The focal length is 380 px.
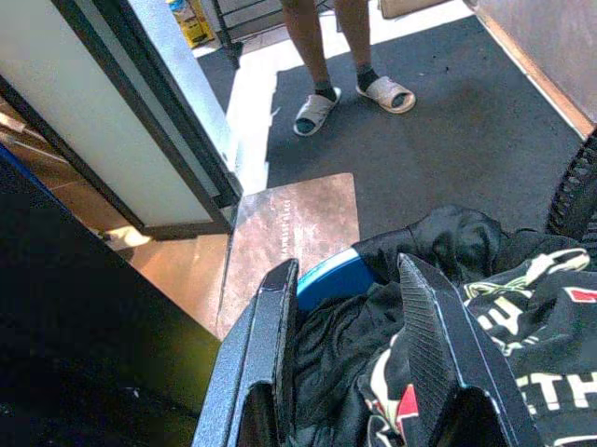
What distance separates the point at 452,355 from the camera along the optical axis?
0.240 ft

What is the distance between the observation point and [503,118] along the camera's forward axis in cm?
106.4

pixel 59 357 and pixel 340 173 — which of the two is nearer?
pixel 59 357

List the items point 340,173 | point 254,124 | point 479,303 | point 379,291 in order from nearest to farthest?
point 479,303
point 379,291
point 340,173
point 254,124

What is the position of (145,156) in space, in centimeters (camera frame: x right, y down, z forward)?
(-37.5, -17.0, 91.9)

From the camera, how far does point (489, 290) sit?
270 mm

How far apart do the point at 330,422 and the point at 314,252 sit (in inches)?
26.97

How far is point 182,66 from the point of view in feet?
3.24

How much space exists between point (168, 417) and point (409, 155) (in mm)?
924

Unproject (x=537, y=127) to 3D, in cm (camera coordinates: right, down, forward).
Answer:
(62.2, -26.7, 101.0)

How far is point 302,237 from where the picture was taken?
1023 mm

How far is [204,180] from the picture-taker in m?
1.07

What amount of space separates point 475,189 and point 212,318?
0.72m

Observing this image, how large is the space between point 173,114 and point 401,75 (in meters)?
0.80

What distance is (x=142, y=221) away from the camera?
43.18 inches

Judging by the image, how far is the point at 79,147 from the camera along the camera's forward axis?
35.97 inches

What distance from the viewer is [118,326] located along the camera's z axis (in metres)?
0.31

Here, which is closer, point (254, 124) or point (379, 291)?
point (379, 291)

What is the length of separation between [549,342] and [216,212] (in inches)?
36.07

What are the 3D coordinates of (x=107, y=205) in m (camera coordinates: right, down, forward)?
(-0.575, -0.066, 1.132)

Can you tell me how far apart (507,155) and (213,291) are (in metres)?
0.84

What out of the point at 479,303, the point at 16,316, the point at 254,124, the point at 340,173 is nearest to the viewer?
the point at 16,316

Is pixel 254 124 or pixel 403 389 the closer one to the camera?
pixel 403 389
